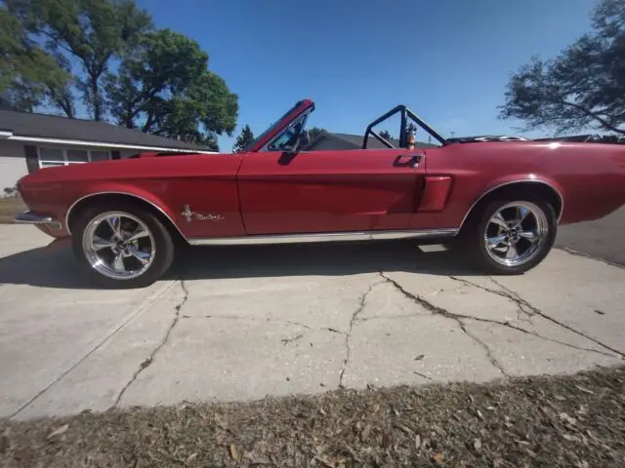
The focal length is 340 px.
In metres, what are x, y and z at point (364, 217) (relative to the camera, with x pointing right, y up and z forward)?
(0.47, 0.15, 3.02)

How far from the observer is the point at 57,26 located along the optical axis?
2927 centimetres

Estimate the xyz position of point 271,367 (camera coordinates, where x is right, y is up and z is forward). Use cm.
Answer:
(-22, -73, 183)

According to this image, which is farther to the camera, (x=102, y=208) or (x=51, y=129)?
(x=51, y=129)

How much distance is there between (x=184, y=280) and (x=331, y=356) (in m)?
1.86

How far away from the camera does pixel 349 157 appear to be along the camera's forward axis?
2926mm

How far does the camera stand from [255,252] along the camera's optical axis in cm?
399

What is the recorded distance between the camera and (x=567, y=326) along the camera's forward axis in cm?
220

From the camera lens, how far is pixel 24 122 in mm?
15203

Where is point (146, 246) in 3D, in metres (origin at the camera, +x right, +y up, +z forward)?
(-1.51, -0.11, 3.05)

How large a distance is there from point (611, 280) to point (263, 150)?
130 inches

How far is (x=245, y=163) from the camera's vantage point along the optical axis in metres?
2.88

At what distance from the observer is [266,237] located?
9.87 feet

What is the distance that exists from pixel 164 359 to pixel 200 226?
4.17ft

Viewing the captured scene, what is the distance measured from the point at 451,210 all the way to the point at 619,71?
28.2 m

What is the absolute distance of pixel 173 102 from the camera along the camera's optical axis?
1368 inches

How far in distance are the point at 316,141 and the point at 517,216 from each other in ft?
7.08

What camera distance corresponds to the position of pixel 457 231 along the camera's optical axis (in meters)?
3.10

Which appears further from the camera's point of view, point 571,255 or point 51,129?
point 51,129

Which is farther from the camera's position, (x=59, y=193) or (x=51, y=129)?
(x=51, y=129)

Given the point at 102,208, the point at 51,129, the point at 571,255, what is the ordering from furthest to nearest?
the point at 51,129, the point at 571,255, the point at 102,208

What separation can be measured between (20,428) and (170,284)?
169 cm

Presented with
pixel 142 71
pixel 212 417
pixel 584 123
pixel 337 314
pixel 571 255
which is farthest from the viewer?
pixel 142 71
